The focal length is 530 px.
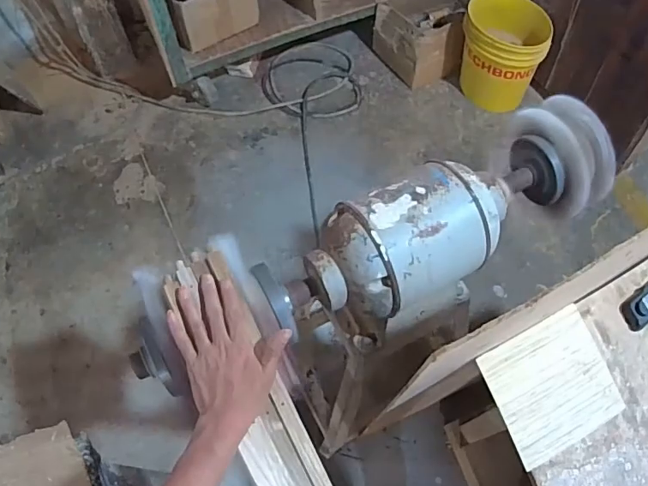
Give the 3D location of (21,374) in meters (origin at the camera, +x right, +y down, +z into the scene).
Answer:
(-0.954, 0.434, 1.452)

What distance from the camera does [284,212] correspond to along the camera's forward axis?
171.2cm

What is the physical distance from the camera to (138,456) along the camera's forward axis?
134.9 cm

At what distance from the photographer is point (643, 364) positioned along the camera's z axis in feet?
2.242

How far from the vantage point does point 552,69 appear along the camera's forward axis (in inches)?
71.29

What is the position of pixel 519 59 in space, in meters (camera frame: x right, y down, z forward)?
(0.737, -0.658, 1.766)

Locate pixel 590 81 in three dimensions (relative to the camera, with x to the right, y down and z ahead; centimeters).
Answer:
(98.1, -56.2, 167.0)

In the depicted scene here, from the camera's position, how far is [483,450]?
3.935 feet

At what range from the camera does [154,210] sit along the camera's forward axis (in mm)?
1746

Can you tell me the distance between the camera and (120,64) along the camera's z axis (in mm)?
1987

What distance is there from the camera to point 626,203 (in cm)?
178.4

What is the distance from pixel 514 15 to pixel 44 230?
75.67 inches

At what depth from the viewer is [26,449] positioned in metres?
0.714

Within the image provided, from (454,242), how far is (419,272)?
6.6 cm
